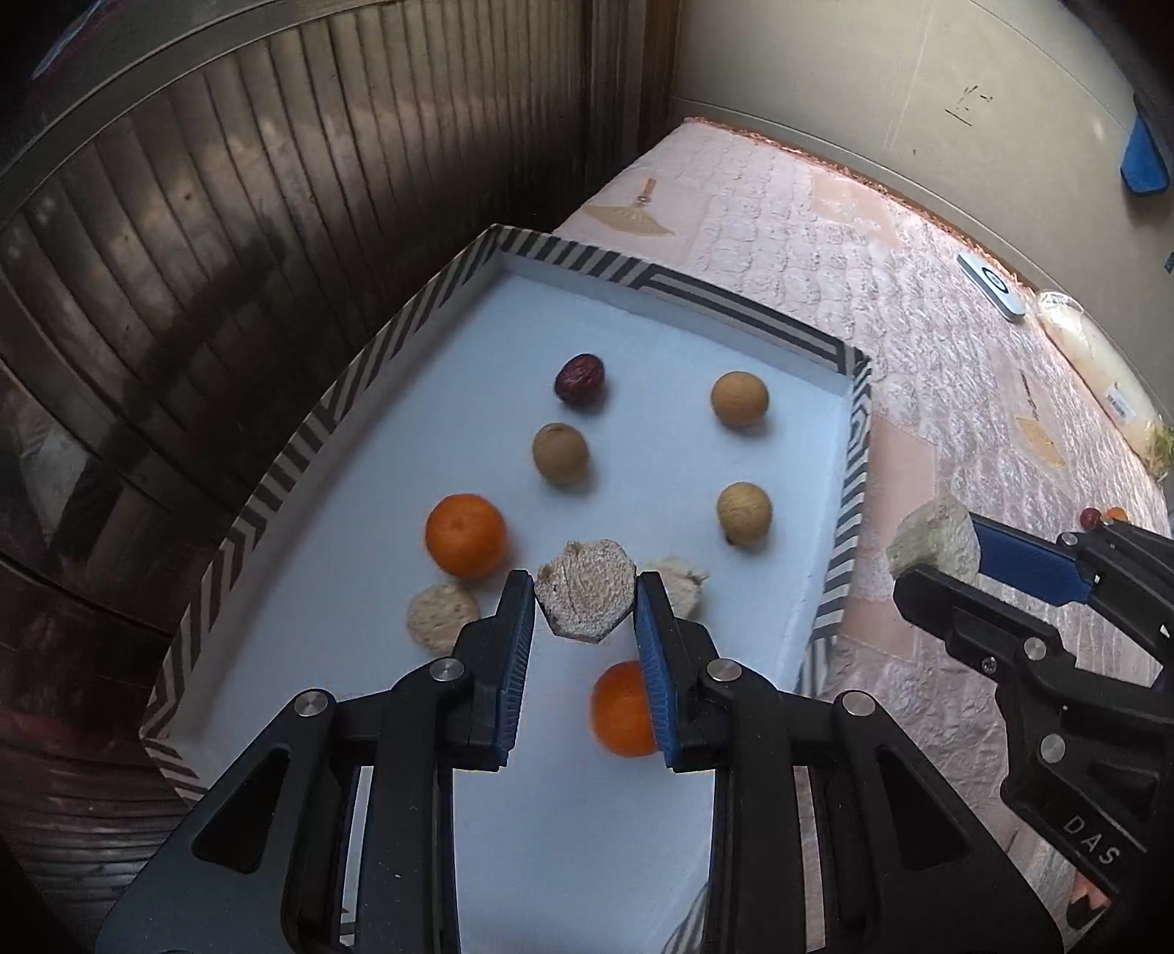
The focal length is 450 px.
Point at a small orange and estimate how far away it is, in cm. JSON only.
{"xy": [467, 528], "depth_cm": 15.9}
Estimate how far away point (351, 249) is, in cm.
26.1
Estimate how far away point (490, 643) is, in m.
0.09
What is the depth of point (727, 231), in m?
0.30
